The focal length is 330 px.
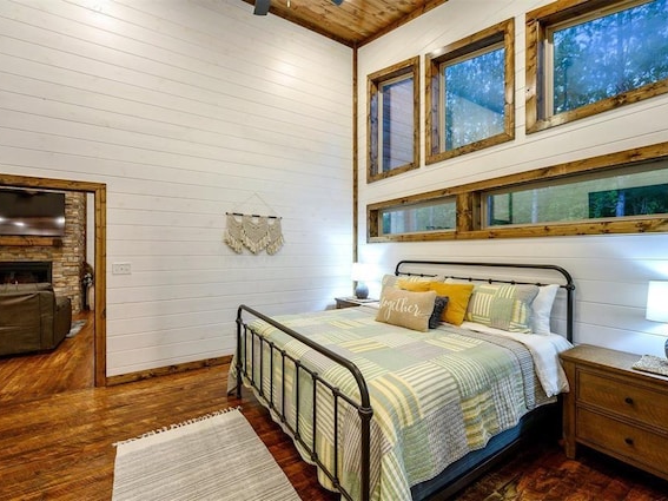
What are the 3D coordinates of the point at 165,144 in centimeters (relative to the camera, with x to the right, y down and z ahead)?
(-188, -119, 366)

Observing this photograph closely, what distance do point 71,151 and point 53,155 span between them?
0.47ft

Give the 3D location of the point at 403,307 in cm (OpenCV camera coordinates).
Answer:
(60, 49, 287)

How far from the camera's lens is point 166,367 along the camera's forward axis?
3.67 m

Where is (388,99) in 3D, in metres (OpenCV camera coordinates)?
(0.81, -2.27, 4.95)

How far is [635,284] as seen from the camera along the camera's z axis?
8.12 ft

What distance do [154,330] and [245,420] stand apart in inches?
65.3

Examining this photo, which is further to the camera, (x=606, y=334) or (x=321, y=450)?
(x=606, y=334)

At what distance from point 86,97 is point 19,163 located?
88cm

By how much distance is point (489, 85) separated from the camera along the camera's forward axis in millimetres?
3635

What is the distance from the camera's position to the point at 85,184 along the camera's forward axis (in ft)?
10.7

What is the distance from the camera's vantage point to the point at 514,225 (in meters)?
3.34

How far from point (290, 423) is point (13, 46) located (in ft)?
13.4

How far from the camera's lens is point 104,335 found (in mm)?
3319

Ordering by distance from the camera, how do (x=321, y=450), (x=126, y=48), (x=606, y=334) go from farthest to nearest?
(x=126, y=48) → (x=606, y=334) → (x=321, y=450)

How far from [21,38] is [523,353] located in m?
4.99

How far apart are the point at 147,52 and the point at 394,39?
10.2 ft

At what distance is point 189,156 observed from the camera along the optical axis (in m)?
3.79

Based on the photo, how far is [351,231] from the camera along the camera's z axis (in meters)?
5.17

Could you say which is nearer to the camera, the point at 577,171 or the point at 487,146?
the point at 577,171

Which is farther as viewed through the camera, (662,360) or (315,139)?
(315,139)

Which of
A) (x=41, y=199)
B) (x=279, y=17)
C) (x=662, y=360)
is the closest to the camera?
(x=662, y=360)

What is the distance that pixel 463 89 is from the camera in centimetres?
392
